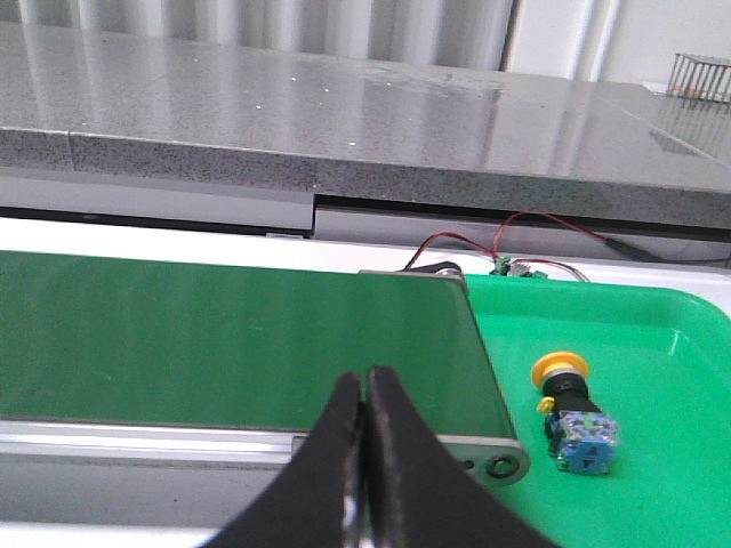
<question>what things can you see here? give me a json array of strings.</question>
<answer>["dark green flat surface with a metal frame", "bright green surface", "small black item with a yellow-orange round end", "red and black wires", "speckled grey slab", "dark blurry gripper"]</answer>
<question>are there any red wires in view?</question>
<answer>yes, there are thin red wires near the back.</answer>
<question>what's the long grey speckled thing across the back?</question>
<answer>it's a stone-like slab, which looks like granite.</answer>
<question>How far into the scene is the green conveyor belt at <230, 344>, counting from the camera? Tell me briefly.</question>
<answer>Roughly 315 mm.</answer>
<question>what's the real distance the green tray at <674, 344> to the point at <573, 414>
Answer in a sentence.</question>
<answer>It's about 183 mm.</answer>
